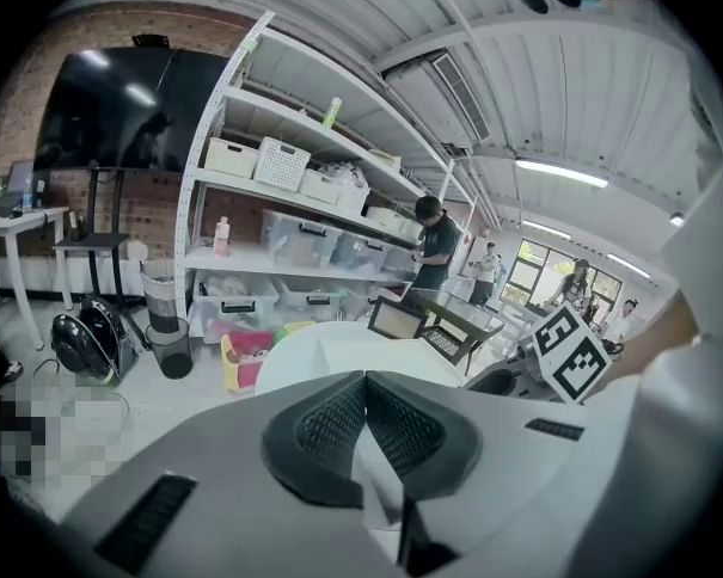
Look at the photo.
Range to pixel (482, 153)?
200.1 cm
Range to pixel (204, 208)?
102.9 cm
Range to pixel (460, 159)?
219.0 cm
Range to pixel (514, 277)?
466.6 cm
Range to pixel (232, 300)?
76.2 cm
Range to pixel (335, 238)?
109.1 cm
